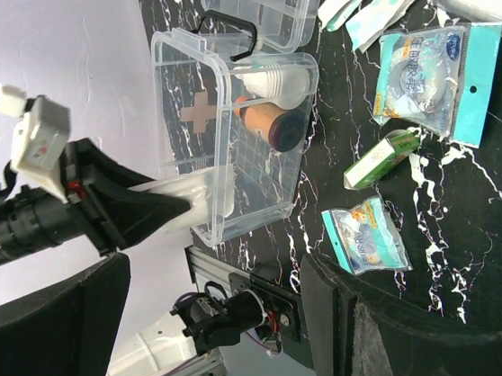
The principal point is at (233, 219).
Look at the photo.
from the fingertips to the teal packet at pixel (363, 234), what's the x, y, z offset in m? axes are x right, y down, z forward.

[0.139, -0.002, 0.205]

